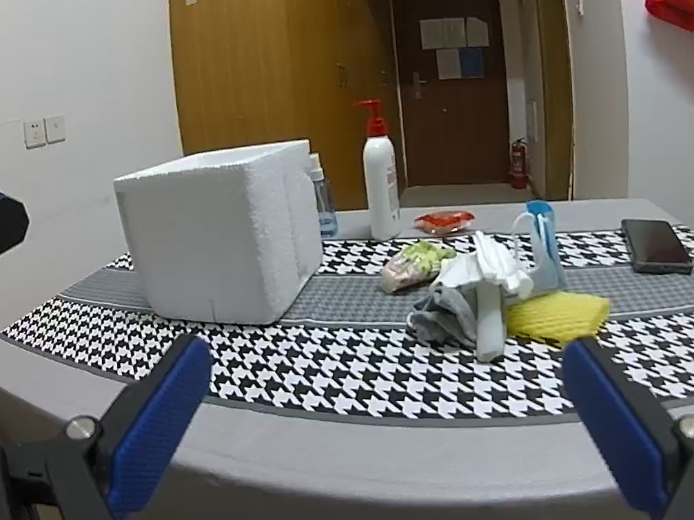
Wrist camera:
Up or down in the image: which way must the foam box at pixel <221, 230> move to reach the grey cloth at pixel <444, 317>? Down.
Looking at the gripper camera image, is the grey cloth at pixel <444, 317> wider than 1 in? Yes.
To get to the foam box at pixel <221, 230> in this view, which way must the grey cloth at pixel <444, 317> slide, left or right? Left.
